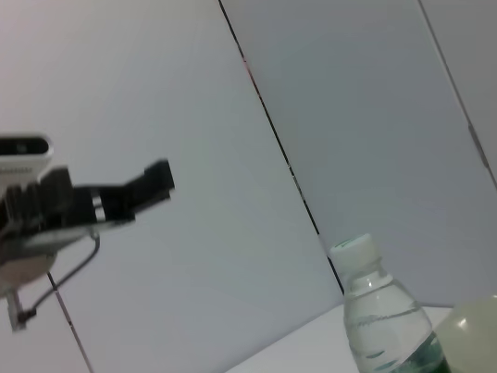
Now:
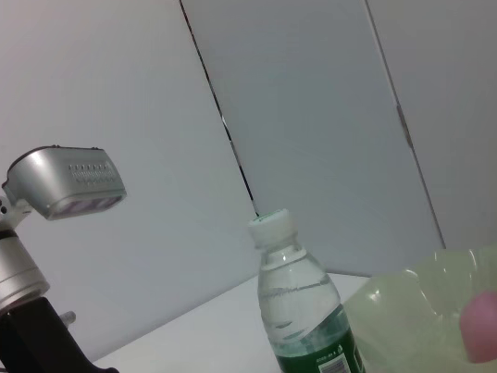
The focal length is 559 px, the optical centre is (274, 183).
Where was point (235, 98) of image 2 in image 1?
[296, 133]
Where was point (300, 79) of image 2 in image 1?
[362, 108]
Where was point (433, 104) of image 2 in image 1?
out of view
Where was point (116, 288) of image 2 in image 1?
[189, 328]
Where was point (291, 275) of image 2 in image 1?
[379, 302]
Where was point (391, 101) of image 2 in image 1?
[461, 122]
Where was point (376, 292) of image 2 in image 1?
[462, 321]
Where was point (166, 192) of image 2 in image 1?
[233, 230]
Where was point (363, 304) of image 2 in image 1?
[452, 333]
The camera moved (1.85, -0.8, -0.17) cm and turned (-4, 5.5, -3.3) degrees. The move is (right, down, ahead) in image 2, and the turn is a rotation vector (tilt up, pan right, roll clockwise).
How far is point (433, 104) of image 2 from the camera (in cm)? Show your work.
Match in image 1: out of view, so can't triangulate
Depth ≈ 55.3 cm
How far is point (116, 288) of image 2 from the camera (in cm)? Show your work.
Match in image 1: (189, 328)
Lens distortion: small
Without the rotation = (189, 328) rotated by (4, -5.5, 3.3) degrees = (128, 283)
Parallax in x = 128 - 116 = 12 px
Pixels from centre = 128 - 274 = -146 px
Depth = (focal length · move right - pixels from centre · move ahead) / parallax = (559 · 1.85 - (-146) · (-0.17)) / 12 = (1034.15 - 24.82) / 12 = 1009.33 / 12 = 84.1 cm
